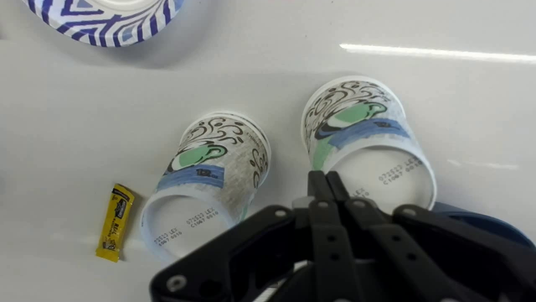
**Question:** For grasp planning: is the width of the yellow packet more than 1 cm? Return JSON.
**Answer:** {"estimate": true}

**Question:** Picture the camera frozen in place: which way must the yellow packet move to reach the horizontal centre of the image? Return JSON.
**Answer:** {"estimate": "right"}

**Question:** With the patterned paper plate @ column 113, row 24 as the reference, is the yellow packet down or up on screen? Return JSON.
**Answer:** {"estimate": "down"}

**Question:** Horizontally speaking, does the patterned paper plate @ column 113, row 24 need to move left or right to be in the middle of the image? Return JSON.
**Answer:** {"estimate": "right"}

